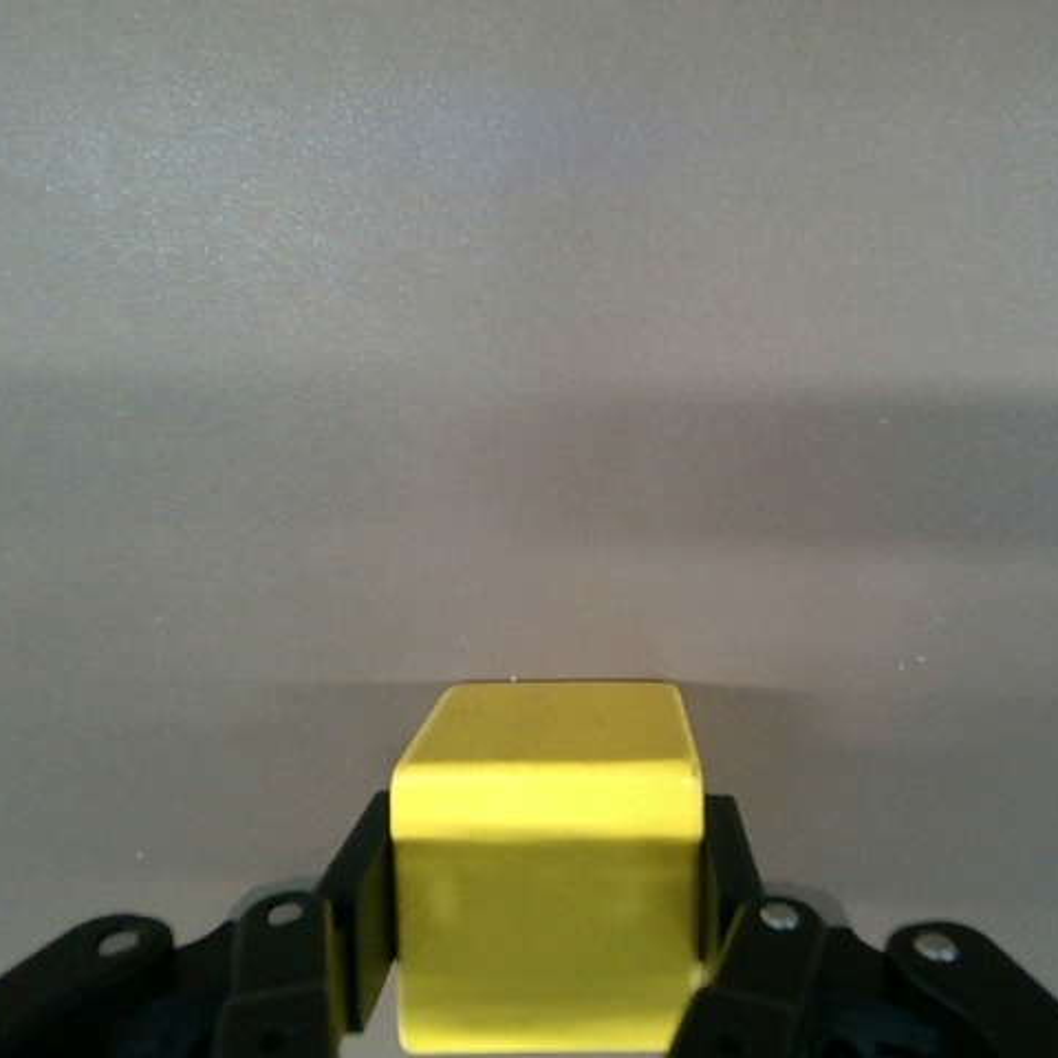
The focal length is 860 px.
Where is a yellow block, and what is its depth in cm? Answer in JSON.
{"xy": [545, 799], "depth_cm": 13.7}
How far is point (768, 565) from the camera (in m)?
0.175
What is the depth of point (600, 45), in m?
0.153
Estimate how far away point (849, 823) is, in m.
0.189
